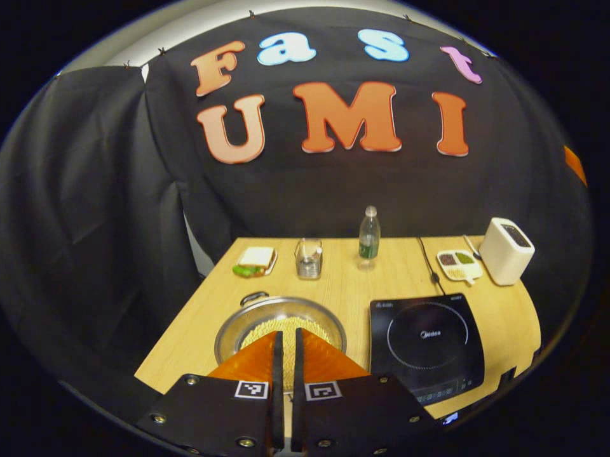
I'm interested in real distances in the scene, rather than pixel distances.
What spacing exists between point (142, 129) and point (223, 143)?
0.418 metres

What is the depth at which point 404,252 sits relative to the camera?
0.660m

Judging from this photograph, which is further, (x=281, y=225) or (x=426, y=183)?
(x=281, y=225)

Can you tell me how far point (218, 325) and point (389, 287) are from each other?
1.549ft

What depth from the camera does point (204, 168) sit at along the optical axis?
74.1 cm

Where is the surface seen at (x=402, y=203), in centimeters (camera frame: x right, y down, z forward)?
(35.6, -10.3, 66.9)

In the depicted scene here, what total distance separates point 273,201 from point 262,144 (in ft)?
0.844

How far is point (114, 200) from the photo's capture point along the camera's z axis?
1.645 ft

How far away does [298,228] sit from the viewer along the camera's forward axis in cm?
82.8

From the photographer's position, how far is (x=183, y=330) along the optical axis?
0.389m

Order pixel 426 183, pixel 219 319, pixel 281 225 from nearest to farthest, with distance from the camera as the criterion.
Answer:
pixel 219 319, pixel 426 183, pixel 281 225

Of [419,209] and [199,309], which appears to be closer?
[199,309]

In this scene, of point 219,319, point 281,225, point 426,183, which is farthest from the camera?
point 281,225

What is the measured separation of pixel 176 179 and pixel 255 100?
0.524 metres

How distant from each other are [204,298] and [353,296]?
16.91 inches

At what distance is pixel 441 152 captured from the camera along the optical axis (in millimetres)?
513

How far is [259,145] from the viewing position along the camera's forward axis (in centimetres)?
65.9

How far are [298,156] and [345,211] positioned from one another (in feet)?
0.929

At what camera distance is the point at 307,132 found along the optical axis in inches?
23.24

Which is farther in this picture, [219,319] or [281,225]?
[281,225]

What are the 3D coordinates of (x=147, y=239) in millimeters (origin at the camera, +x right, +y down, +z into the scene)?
(-653, 52, 655)

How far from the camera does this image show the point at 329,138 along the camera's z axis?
0.590 m

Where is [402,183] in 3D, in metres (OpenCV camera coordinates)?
(0.339, -0.174, 0.624)
